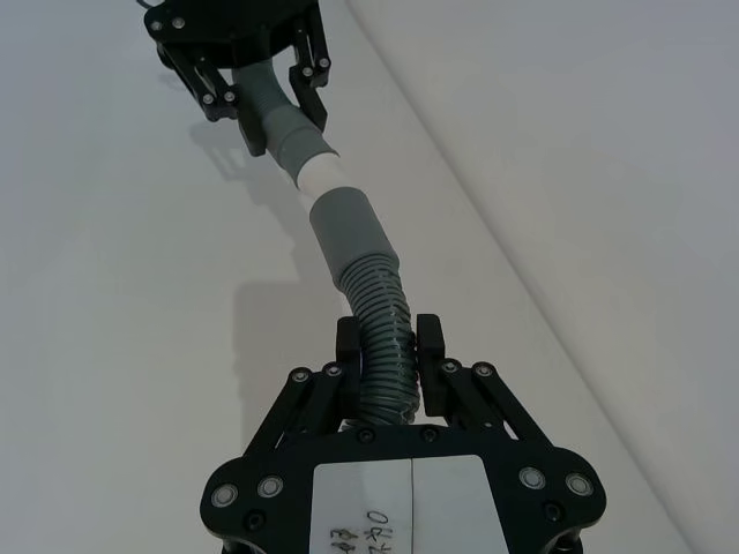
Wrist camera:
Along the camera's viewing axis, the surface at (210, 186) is 32.8 cm out.
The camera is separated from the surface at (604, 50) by 32.8 cm.
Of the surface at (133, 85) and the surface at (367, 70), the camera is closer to the surface at (133, 85).
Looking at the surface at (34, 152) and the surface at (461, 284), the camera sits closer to the surface at (34, 152).
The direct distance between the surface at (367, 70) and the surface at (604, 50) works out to 23.1 cm.
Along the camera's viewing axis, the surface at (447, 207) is 41.3 cm out.
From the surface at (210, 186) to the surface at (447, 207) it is 20.4 cm.
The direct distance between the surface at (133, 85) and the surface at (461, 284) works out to 30.1 cm.
